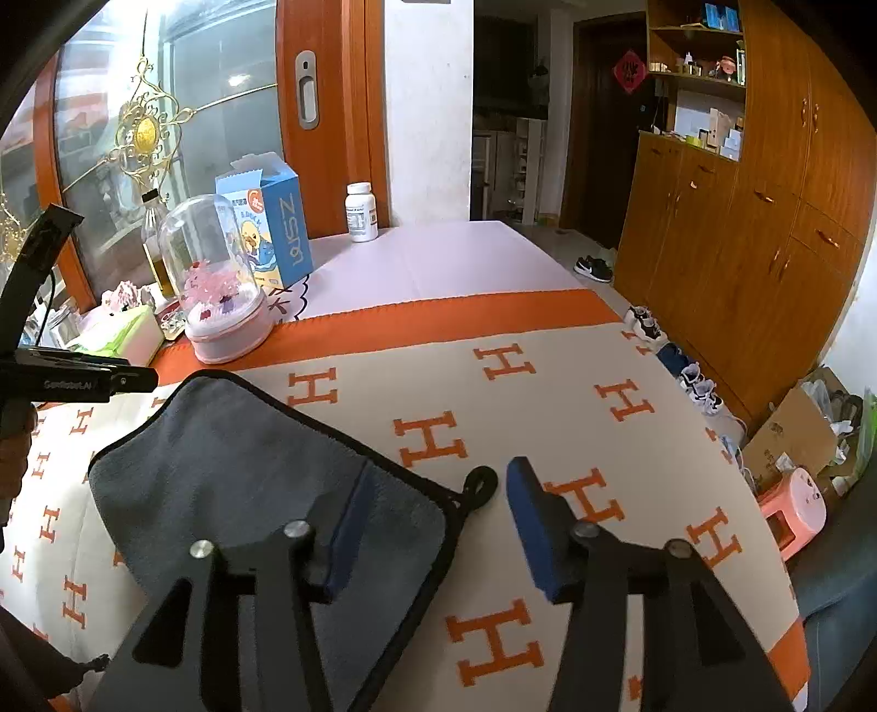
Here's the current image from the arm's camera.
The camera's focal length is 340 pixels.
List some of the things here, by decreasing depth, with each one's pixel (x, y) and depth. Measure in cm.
1. shoe: [597, 269], 203.2 cm
2. shoe: [633, 314], 160.3 cm
3. shoe: [648, 329], 153.3 cm
4. wooden cabinet: [667, 270], 146.1 cm
5. shoe: [691, 375], 127.0 cm
6. wooden cabinet: [658, 160], 125.4 cm
7. white bottle: [360, 203], 49.3 cm
8. cardboard box: [263, 192], 32.5 cm
9. glass dome: [207, 265], 25.3 cm
10. gray cloth: [221, 464], 20.7 cm

